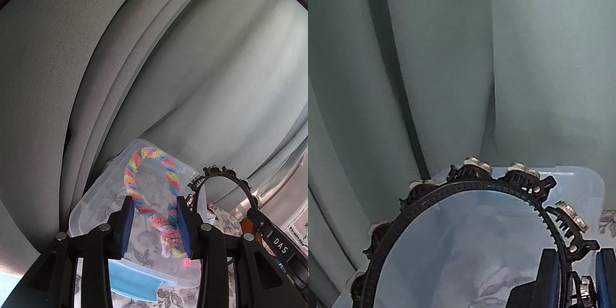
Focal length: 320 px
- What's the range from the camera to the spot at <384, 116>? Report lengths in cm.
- Depth: 47.3 centimetres.
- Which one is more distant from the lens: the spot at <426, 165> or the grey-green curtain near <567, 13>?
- The spot at <426, 165> lies farther out.
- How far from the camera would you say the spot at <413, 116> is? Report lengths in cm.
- 51.7 centimetres from the camera.
